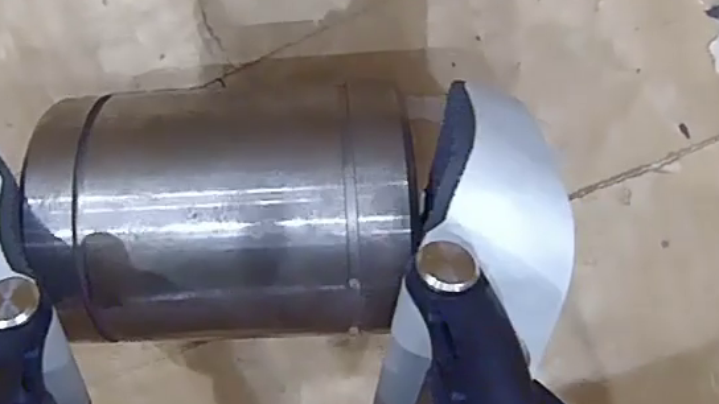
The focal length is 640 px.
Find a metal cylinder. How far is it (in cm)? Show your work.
Pixel: (190, 211)
Opposite edges: (23, 220), (414, 205)
Size in the image = √((414 − 23)² + (220 − 205)²) = 391 px
Physical size ≈ 6.6 cm
Distance = focal length × physical size ÷ size in the image = 640 × 6.6 ÷ 391 = 10.8 cm
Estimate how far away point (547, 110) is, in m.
0.146
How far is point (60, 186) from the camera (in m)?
0.110
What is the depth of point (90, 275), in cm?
10.8
